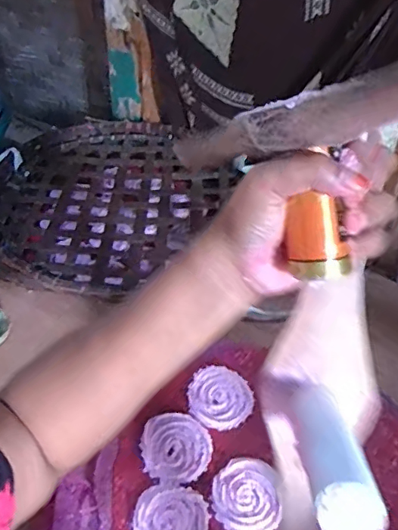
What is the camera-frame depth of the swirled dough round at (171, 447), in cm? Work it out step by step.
Opposite edges: (139, 447), (212, 447)
Actual span across the line of sight ≈ 8.3 cm
Apparent span = 212 − 139 = 73 px
Focal length ≈ 510 px
Distance = focal length × actual span ÷ apparent span = 510 × 8.3 ÷ 73 = 58.0 cm
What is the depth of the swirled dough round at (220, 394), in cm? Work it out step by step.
Opposite edges: (187, 397), (254, 398)
Actual span across the line of sight ≈ 8.1 cm
Apparent span = √((254 − 187)² + (398 − 397)²) = 67 px
Distance = focal length × actual span ÷ apparent span = 510 × 8.1 ÷ 67 = 61.7 cm
